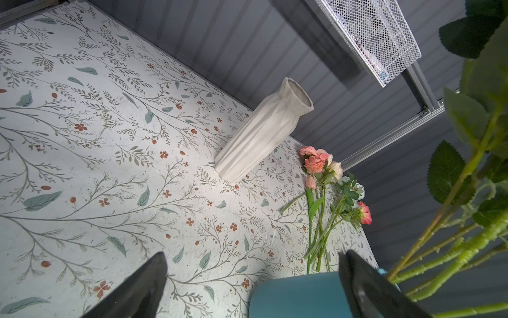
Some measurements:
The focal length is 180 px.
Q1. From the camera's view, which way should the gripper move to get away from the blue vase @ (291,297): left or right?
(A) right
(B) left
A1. B

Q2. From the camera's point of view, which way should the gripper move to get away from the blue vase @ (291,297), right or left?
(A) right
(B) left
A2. B

